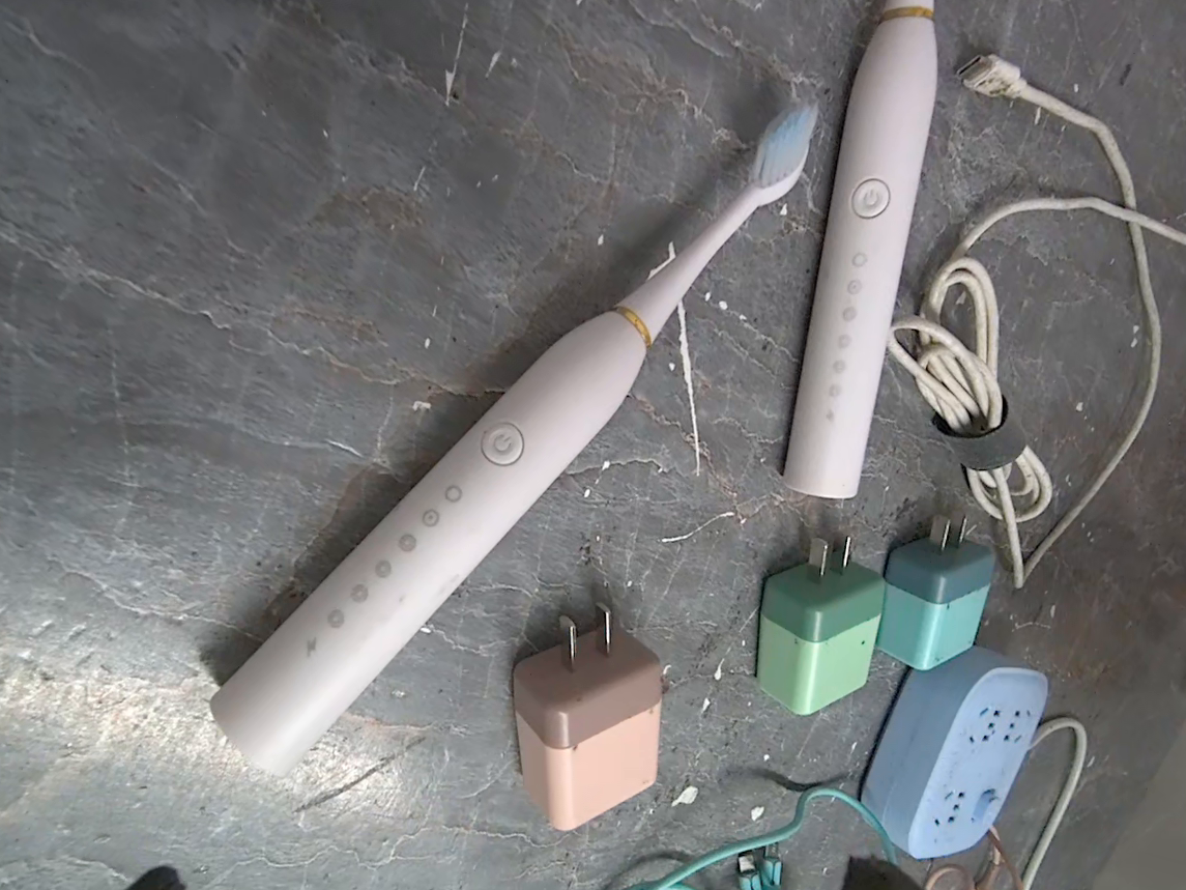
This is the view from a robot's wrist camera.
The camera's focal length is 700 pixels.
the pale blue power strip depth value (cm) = 32.0
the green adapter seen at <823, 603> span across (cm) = 4.4
